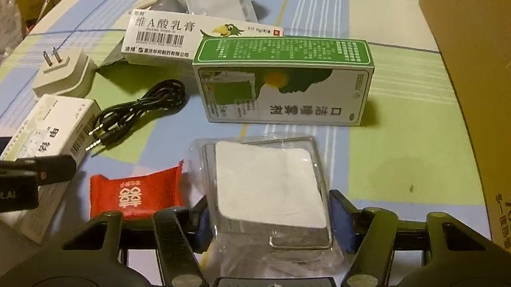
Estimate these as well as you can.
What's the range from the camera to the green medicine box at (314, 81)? It's about 0.183 m away.
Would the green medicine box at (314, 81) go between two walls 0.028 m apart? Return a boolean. False
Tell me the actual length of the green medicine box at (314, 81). I'd say 0.110 m.
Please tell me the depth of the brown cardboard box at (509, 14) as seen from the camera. Approximately 0.133 m.
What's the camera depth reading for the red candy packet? Its depth is about 0.153 m.
